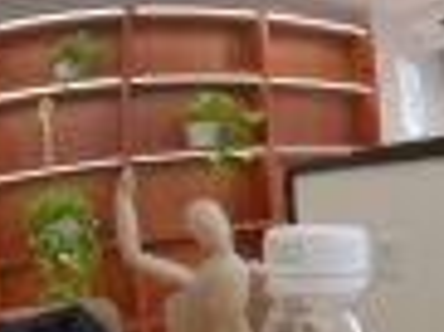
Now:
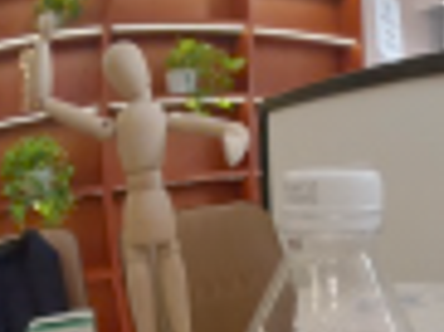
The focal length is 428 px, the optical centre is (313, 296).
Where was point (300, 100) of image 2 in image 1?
[324, 168]
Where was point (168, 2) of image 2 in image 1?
[184, 52]
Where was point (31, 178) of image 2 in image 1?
[57, 231]
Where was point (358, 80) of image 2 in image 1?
[378, 155]
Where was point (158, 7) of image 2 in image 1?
[175, 57]
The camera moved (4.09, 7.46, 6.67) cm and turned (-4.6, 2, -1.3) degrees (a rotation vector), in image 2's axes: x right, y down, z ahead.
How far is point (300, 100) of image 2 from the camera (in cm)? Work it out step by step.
Match in image 1: (324, 168)
Lens distortion: too large to triangulate
Depth by eye ≈ 105.6 cm
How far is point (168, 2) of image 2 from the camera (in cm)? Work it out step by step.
Match in image 1: (184, 52)
Lens distortion: too large to triangulate
Depth by eye ≈ 189.2 cm
